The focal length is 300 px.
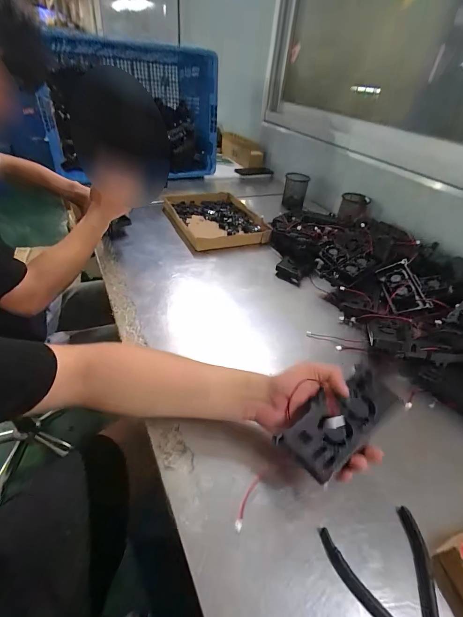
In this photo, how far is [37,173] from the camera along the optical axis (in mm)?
796

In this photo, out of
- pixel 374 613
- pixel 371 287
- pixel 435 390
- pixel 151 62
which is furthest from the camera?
pixel 151 62

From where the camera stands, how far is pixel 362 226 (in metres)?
0.769

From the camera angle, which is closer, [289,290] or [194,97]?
[289,290]

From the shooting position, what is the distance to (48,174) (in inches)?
31.37

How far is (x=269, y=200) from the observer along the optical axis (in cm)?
116.2

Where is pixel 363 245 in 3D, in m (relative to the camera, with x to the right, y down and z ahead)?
(0.328, -0.158, 0.738)

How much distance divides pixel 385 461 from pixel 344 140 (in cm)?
100.5

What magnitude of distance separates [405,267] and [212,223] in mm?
542

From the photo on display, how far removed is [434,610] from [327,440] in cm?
17.3

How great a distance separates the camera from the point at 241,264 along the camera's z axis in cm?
74.1

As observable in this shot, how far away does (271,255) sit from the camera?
778mm

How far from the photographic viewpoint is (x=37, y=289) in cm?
56.9

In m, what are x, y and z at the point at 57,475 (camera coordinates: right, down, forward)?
(-0.288, 0.277, 0.491)

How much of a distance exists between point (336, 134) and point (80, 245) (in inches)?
35.59

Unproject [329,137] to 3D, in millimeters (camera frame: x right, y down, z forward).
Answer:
(343, -596, 1035)

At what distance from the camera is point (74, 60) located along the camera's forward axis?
119.7 cm

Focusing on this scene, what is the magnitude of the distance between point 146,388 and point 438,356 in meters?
0.476

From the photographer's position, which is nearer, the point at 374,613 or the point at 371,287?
the point at 374,613

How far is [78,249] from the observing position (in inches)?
29.80

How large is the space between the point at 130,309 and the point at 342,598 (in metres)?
0.498

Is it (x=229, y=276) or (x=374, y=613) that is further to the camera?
(x=229, y=276)

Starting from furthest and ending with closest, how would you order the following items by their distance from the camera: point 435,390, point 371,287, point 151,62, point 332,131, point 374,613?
point 151,62
point 332,131
point 371,287
point 435,390
point 374,613
